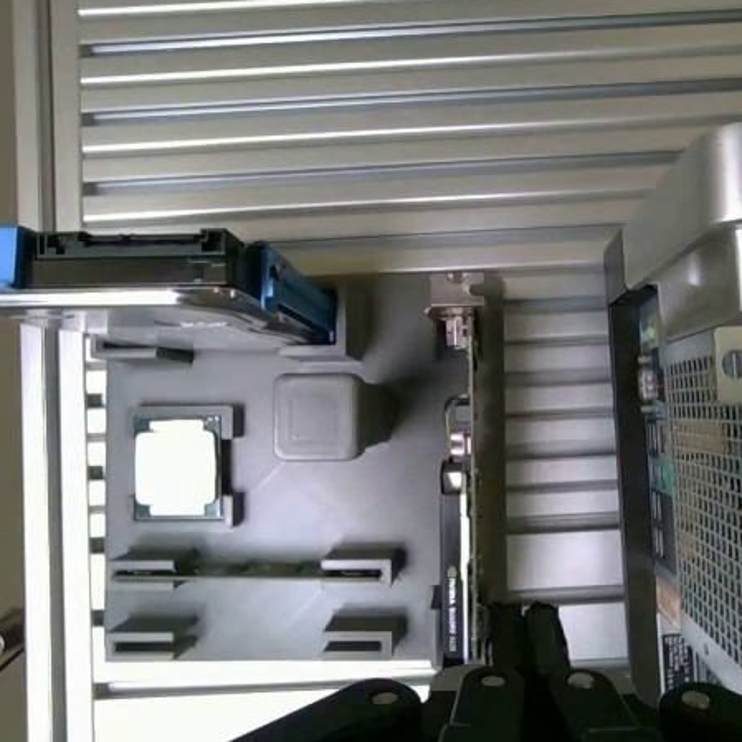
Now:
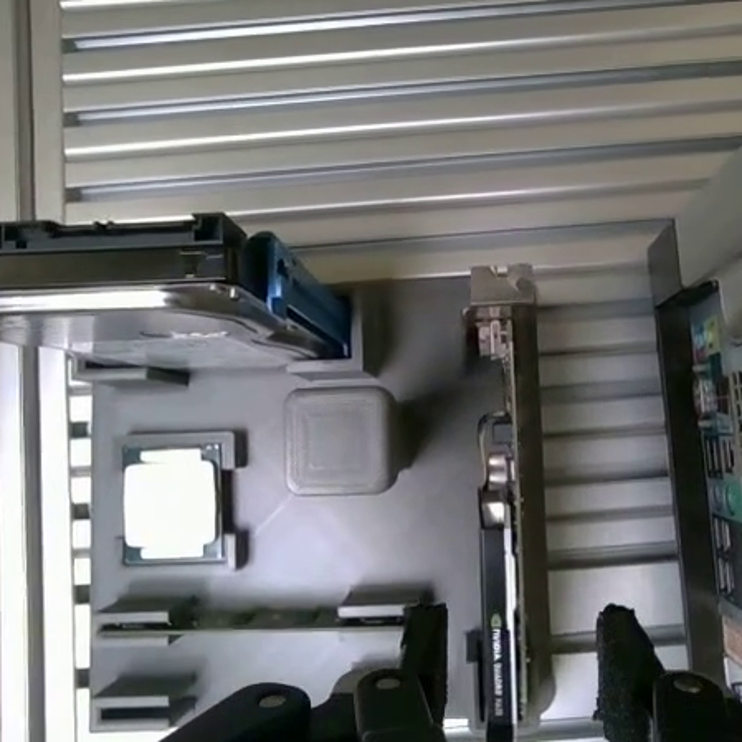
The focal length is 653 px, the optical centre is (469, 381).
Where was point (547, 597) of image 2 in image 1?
[505, 557]
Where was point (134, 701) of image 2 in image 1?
[143, 636]
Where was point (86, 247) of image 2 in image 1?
[113, 254]
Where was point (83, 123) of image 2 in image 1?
[99, 122]
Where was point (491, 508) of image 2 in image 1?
[451, 476]
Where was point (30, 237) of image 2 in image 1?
[67, 244]
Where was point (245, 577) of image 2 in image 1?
[240, 533]
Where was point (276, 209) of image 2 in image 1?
[272, 206]
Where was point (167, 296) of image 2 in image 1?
[179, 296]
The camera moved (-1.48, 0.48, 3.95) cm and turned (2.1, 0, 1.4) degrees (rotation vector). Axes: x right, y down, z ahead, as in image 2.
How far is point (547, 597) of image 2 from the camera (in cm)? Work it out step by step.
Match in image 1: (505, 557)
Lens distortion: small
With the camera's turn undone = (505, 557) rotated by (-2.1, 0, -1.4) degrees = (510, 582)
Shift in x = 510 - 547 = -37 px
Pixels from centre = 510 - 469 = 41 px
Depth = (focal length * move right - pixels from centre * move ahead) / shift = (653 * (-1.48) - 41 * 3.95) / (-37) = (-966.44 - 161.95) / (-37) = -1128.39 / (-37) = 30.5 cm
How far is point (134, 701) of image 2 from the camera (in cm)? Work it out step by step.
Match in image 1: (143, 636)
Lens distortion: small
With the camera's turn undone = (143, 636) rotated by (-2.1, 0, -1.4) degrees = (145, 672)
Shift in y = 672 - 701 = -29 px
Pixels from centre = 672 - 381 = 291 px
Depth = (focal length * move down - pixels from centre * move ahead) / shift = (653 * 0.48 - 291 * 3.95) / (-29) = (313.44 - 1149.45) / (-29) = -836.01 / (-29) = 28.8 cm
